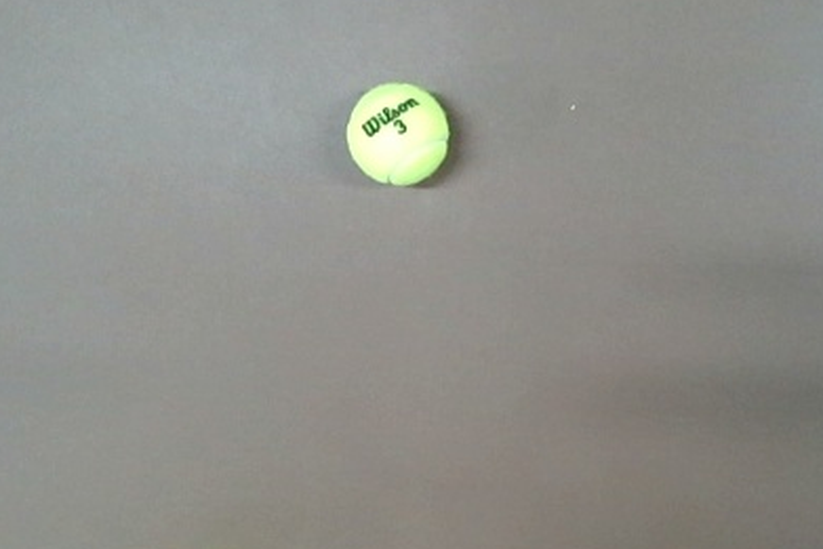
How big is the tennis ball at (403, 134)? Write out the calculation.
True size: about 6.7 cm
Edge pixels: (348, 134), (449, 134)
Size in the image = 449 - 348 = 101 px
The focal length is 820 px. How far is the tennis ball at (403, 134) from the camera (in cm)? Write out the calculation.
Distance = focal length * true size / size in the image = 820 * 6.7 / 101 = 54.4 cm
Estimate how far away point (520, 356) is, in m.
0.615
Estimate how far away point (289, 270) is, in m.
0.615
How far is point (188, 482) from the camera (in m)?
0.654
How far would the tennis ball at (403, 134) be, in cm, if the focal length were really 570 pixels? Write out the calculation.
Distance = focal length * true size / size in the image = 570 * 6.7 / 101 = 37.8 cm
